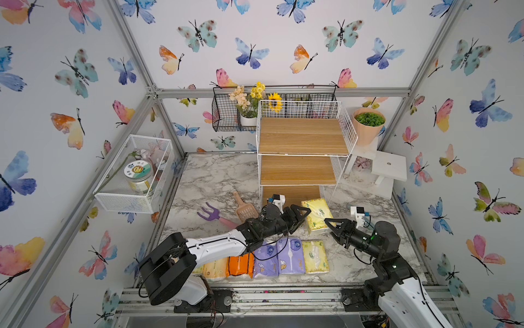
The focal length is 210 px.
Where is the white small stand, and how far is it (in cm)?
(387, 167), 95.4 cm
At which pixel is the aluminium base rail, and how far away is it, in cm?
(277, 299), 76.2 cm
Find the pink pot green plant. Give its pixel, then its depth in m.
(367, 124), 0.851 m
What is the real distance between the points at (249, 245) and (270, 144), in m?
0.32
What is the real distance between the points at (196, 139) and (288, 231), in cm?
79.0
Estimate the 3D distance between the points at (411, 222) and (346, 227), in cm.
54.1
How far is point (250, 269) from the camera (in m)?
0.78
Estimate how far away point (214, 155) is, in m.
1.23
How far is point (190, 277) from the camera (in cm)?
57.2
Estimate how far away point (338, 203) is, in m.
1.02
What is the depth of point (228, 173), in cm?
114.3
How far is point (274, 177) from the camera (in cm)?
81.1
